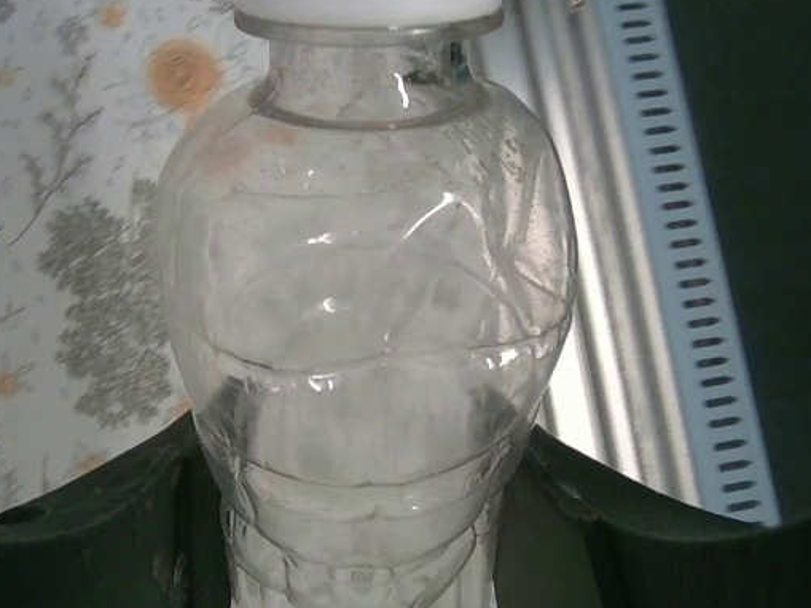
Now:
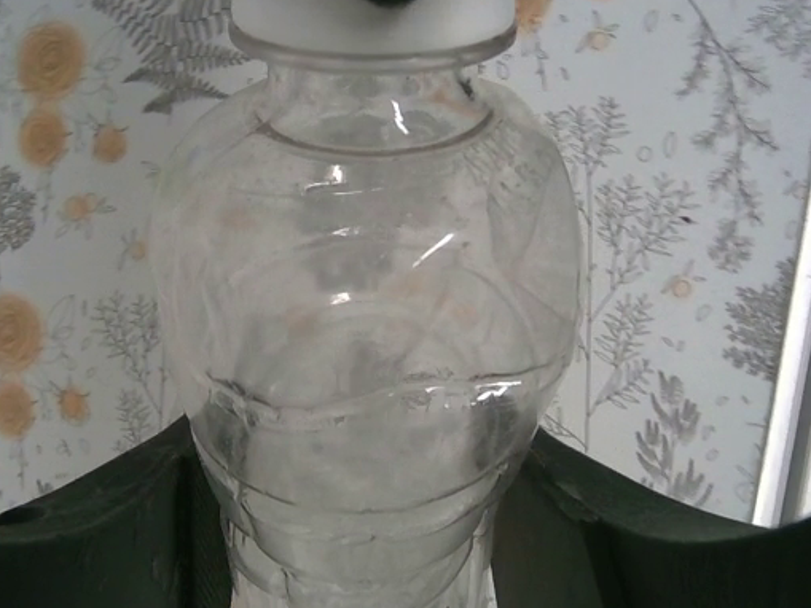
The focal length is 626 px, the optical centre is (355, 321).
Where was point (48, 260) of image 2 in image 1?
out of view
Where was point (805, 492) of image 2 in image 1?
hidden
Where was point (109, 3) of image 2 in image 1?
out of view
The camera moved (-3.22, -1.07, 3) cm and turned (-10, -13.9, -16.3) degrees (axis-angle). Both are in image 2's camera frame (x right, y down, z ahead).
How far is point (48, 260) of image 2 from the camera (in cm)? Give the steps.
Match in image 1: out of view, so can't triangulate
Depth by eye: about 33.2 cm
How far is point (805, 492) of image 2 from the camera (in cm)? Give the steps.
Match in image 1: hidden, so can't triangulate
Depth by eye: about 27.3 cm
